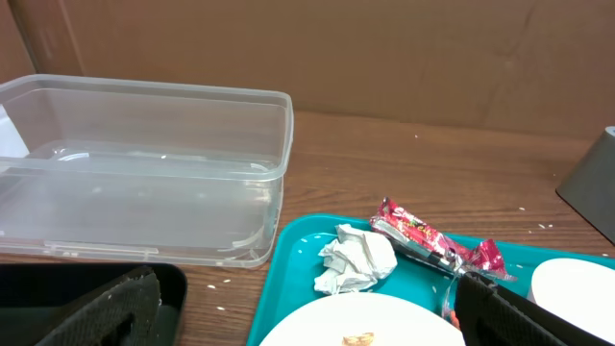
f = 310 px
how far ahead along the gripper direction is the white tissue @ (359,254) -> About 14.7 centimetres.
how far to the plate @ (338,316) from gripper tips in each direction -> Right: 2.4 centimetres / down: 13.7 centimetres / forward: 10.0 centimetres.
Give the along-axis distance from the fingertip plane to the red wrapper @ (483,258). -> About 14.0 centimetres.
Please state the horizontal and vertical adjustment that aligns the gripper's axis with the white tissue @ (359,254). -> Right: 4.6 centimetres / down: 11.4 centimetres.
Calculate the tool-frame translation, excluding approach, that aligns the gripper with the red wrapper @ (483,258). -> Right: 15.3 centimetres / down: 11.3 centimetres.
